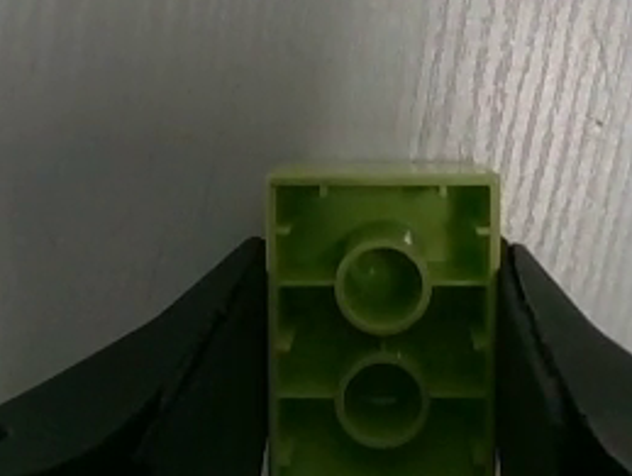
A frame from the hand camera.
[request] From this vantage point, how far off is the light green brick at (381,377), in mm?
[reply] Roughly 132 millimeters from the viewpoint.
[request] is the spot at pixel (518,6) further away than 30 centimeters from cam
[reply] Nope.
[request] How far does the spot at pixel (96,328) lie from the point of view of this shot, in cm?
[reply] 15 centimeters from the camera.
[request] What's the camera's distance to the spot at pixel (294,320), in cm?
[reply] It's 13 centimeters away.
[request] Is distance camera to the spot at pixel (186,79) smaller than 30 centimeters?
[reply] Yep.
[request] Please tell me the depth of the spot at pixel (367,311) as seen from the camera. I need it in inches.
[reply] About 5 inches from the camera.
